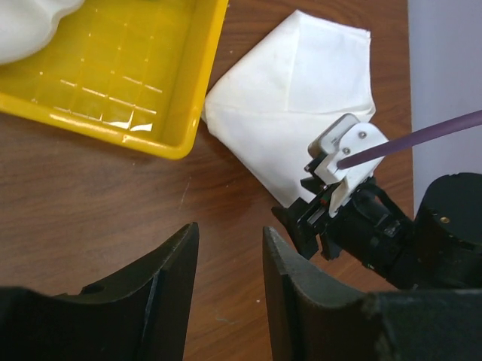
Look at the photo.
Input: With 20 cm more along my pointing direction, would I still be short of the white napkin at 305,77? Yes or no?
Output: Yes.
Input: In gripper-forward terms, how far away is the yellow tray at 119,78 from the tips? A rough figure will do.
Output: 20 cm or so.
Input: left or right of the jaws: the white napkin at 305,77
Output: Looks like right.
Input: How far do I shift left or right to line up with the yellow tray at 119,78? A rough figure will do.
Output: 12 cm left, more or less.
